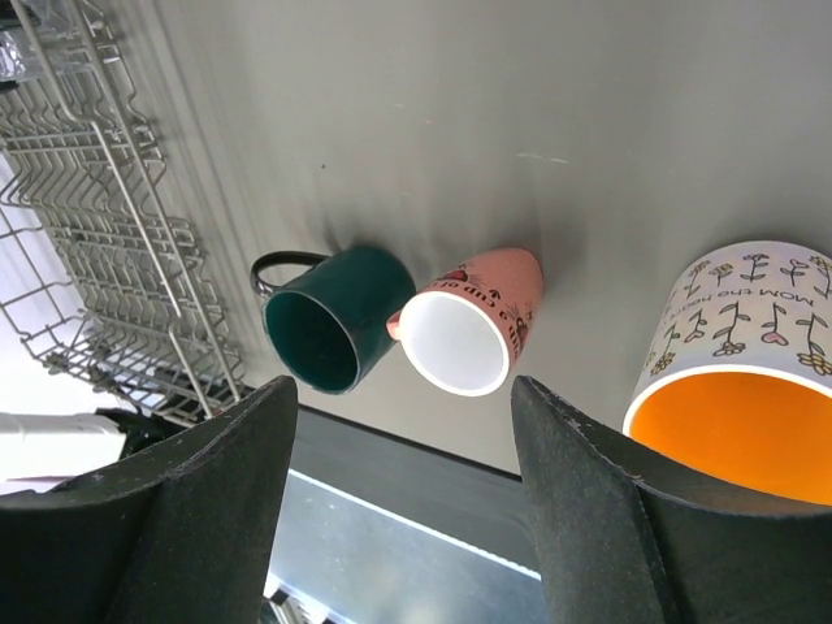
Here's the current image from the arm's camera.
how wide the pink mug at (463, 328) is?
0.059 meters.
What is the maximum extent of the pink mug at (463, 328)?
0.101 meters.
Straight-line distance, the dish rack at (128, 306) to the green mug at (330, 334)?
0.413 meters.
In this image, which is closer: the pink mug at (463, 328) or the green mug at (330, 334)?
The pink mug.
